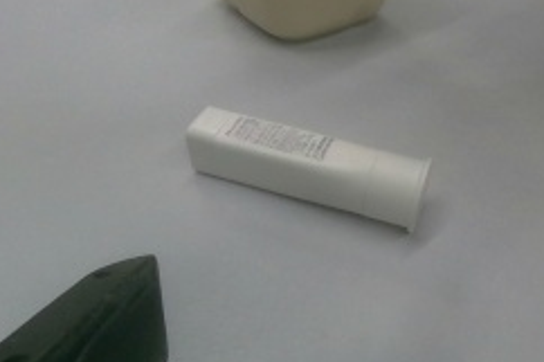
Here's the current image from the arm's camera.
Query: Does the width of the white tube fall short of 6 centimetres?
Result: Yes
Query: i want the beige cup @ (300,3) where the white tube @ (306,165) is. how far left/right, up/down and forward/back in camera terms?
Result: Right by 0.7 centimetres, down by 9.1 centimetres, back by 6.8 centimetres
